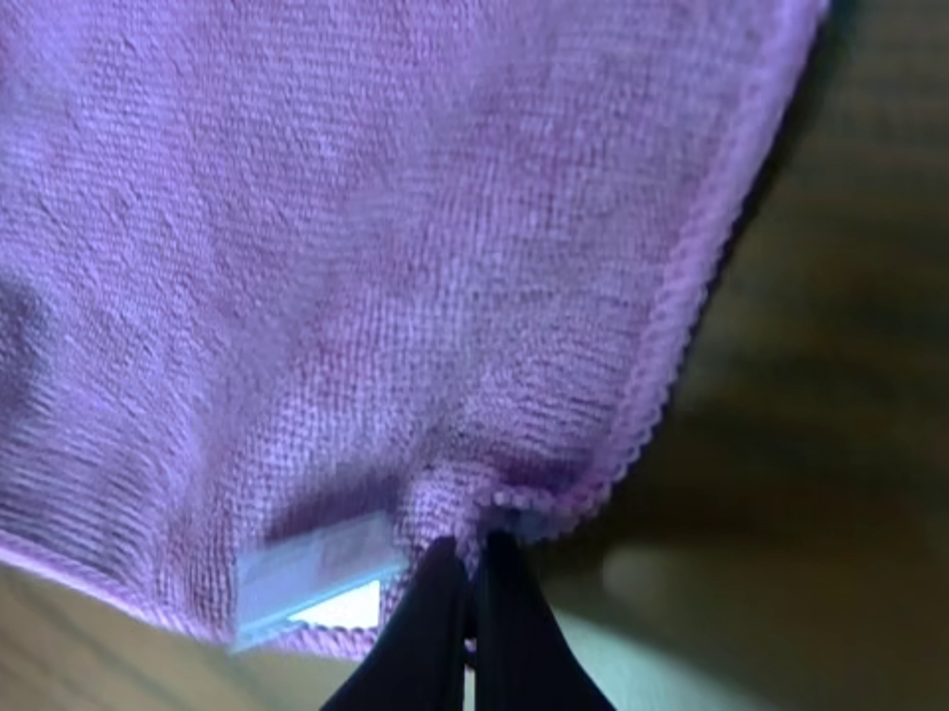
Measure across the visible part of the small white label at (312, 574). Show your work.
Real span ≈ 1.4 cm
Edges: (305, 535), (322, 624)
Span in pixels = √((322 − 305)² + (624 − 535)²) = 91 px
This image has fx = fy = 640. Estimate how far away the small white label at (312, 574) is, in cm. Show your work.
Distance from the camera = focal length × real span ÷ span in pixels = 640 × 1.4 ÷ 91 = 9.8 cm
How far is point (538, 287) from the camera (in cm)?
8.5
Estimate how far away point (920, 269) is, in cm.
6.9
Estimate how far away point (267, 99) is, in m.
0.097
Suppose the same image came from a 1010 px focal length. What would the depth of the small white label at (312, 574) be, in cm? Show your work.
Distance from the camera = focal length × real span ÷ span in pixels = 1010 × 1.4 ÷ 91 = 15.5 cm
